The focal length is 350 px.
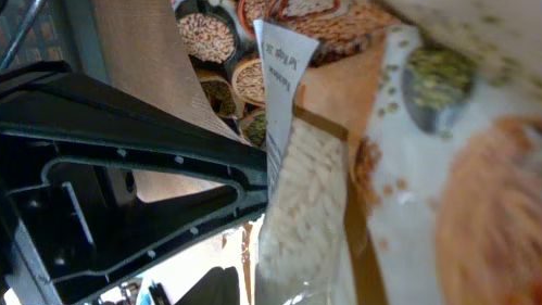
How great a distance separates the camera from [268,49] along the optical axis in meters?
0.101

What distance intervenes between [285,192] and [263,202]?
0.90 inches

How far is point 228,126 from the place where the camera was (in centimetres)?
12.0

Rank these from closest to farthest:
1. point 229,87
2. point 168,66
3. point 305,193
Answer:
point 305,193 < point 229,87 < point 168,66

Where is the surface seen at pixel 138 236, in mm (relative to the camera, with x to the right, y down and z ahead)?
(-44, 28, 121)

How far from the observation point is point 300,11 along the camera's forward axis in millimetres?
94

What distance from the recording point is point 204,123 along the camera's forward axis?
18.8 cm

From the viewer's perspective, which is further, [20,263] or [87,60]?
[87,60]

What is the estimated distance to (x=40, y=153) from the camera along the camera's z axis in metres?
0.096

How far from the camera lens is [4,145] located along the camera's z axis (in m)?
0.093

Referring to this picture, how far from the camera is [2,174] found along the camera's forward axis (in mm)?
95

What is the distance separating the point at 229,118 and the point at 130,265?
0.058 meters

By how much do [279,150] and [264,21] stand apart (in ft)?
0.120

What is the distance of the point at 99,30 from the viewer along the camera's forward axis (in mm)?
463

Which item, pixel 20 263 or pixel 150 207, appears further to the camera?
pixel 150 207

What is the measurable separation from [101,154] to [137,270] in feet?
0.137

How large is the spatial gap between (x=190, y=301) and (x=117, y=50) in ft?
1.188

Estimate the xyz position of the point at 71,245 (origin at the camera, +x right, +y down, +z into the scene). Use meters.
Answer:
(-0.063, 0.030, 0.115)

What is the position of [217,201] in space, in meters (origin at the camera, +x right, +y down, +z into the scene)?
(-0.017, 0.016, 0.118)

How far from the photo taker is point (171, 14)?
194 mm

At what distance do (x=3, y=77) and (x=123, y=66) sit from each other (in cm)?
25.8

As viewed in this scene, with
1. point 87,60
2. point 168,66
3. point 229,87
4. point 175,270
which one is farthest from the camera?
point 87,60

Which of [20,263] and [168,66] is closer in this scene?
[20,263]
